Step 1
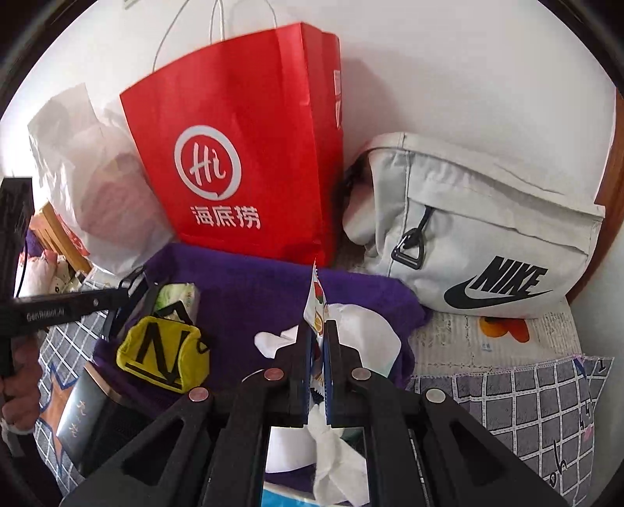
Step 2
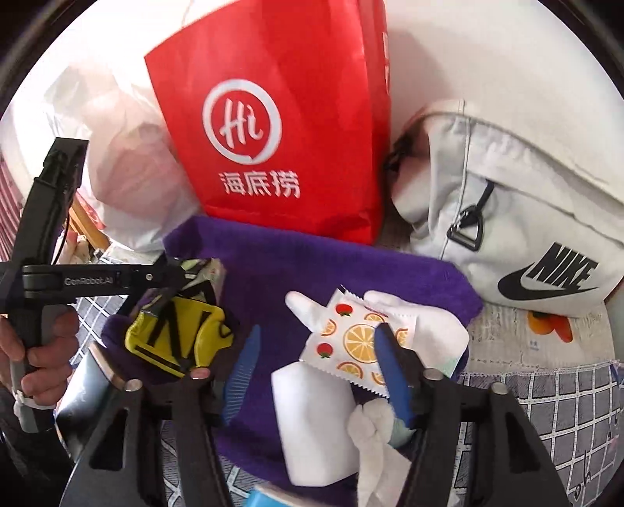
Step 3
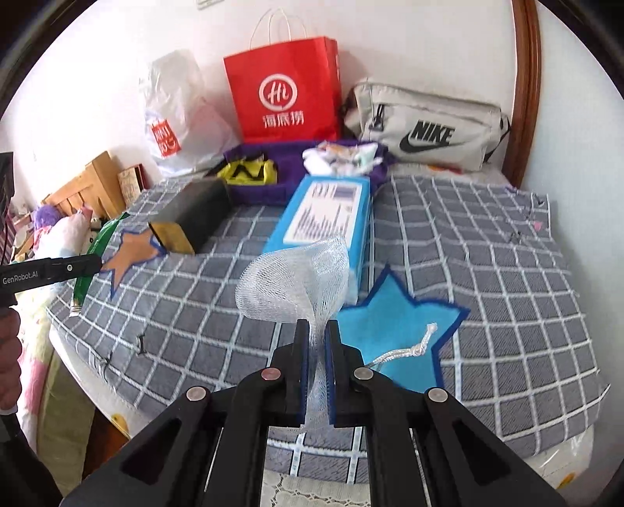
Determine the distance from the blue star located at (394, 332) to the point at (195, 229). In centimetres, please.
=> around 28.0 cm
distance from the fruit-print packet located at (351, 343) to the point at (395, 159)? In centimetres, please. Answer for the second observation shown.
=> around 19.6 cm
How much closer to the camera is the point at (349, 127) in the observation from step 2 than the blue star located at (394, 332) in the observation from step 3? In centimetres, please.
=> 4.8 cm
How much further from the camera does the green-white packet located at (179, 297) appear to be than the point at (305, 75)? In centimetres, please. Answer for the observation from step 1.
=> around 11.3 cm
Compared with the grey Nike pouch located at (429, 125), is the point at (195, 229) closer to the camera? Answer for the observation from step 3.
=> yes
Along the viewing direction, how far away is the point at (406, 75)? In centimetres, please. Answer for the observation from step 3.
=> around 41.4 cm
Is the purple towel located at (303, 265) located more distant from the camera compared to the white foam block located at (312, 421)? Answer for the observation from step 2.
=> yes
